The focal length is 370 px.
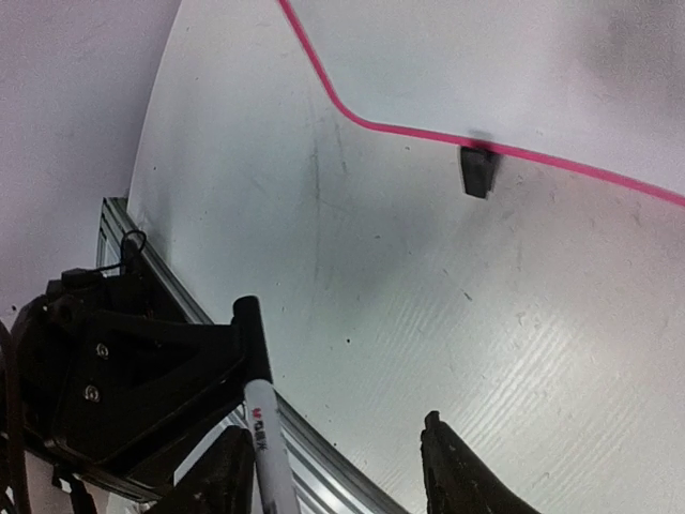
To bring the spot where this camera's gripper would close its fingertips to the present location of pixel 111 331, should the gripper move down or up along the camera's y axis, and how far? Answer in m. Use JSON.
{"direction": "up", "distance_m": 0.020}

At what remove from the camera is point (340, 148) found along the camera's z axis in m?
0.27

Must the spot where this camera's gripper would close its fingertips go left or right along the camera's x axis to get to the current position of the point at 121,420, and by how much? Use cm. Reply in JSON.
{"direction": "left", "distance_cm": 7.7}

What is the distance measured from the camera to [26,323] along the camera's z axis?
0.12m

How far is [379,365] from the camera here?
261 millimetres

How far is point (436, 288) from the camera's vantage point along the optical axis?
23.0cm

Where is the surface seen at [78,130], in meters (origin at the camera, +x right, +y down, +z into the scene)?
(-0.378, -0.188, 0.431)

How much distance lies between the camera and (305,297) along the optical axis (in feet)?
0.99

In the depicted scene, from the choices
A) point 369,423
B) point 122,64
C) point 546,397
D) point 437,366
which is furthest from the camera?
point 122,64

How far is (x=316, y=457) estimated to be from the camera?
0.30m

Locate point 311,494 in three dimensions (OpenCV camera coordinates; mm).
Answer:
(-22, 228, 305)

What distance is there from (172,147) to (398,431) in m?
0.41

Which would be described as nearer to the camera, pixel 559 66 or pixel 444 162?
pixel 559 66

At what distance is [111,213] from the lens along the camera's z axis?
53.6cm

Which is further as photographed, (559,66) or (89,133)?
(89,133)

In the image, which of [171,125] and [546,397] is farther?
[171,125]

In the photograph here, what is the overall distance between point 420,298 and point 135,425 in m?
0.18

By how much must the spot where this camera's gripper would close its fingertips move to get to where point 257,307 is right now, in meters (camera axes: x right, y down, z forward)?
(-0.033, -0.032, 0.047)

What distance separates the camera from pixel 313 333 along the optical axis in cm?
30.0

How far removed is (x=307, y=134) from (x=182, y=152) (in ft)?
0.68

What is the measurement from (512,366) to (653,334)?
0.09m

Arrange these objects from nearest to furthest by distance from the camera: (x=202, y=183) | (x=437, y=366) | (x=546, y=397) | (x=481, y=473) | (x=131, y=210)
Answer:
(x=481, y=473) → (x=546, y=397) → (x=437, y=366) → (x=202, y=183) → (x=131, y=210)

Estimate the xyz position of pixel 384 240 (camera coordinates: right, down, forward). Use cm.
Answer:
(3.4, -1.2, 25.1)

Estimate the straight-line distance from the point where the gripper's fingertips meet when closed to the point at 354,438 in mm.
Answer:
213

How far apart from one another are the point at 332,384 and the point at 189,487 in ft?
0.78

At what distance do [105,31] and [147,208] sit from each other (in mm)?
269

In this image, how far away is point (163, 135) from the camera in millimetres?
444
